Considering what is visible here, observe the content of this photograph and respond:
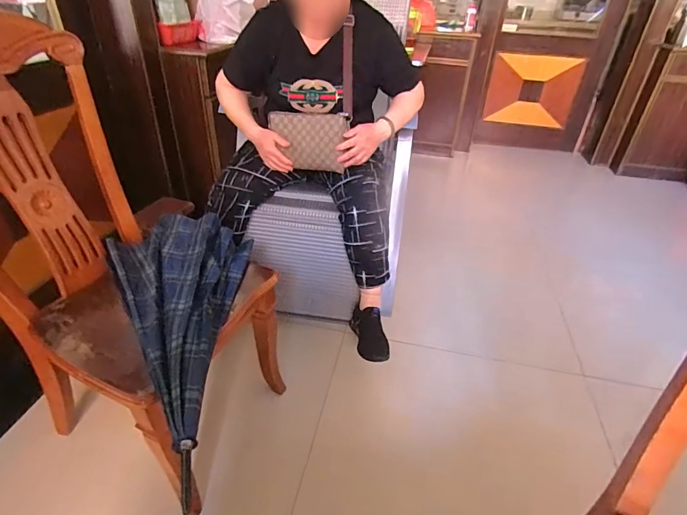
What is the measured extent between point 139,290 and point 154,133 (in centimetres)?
100.8

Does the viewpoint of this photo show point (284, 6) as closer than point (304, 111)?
Yes

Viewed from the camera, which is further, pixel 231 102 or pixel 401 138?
pixel 401 138

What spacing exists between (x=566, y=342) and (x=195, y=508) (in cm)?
136.6

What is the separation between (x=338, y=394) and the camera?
1266 millimetres

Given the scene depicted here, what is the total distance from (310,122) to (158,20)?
0.76 m

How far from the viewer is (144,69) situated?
144.8 cm

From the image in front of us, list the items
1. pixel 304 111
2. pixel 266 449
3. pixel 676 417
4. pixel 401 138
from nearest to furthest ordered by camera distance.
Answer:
pixel 676 417, pixel 266 449, pixel 304 111, pixel 401 138

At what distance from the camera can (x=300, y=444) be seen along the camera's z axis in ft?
3.69

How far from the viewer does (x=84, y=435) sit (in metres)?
1.11

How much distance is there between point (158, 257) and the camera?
3.008 ft

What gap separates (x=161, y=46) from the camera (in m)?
1.49

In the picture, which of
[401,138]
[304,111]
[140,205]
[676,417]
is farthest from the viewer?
[140,205]

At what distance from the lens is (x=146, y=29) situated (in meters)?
1.42

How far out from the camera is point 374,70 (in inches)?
50.68

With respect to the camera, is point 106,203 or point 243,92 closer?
point 106,203

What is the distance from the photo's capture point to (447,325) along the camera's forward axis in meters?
1.67

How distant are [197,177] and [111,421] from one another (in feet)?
3.38

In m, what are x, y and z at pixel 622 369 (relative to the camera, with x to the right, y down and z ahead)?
(0.948, 0.380, 1.379)

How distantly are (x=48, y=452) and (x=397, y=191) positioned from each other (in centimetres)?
133.1

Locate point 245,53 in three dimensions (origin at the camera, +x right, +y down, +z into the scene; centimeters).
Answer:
(-28.9, -60.1, 119.5)

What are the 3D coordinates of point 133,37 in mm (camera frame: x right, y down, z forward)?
(-727, -760, 1405)

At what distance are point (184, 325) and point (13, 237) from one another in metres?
0.88
